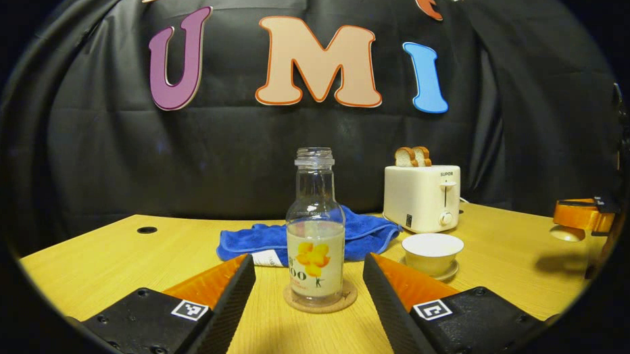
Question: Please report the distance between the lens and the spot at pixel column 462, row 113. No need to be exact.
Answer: 25 inches

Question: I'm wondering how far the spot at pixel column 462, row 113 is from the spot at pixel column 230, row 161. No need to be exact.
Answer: 31 inches

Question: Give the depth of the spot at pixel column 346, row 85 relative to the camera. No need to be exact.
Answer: 20 inches

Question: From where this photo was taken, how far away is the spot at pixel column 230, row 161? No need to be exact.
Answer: 20 inches

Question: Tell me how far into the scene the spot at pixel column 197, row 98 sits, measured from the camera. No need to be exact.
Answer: 18 inches

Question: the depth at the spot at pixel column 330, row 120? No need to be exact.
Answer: 21 inches

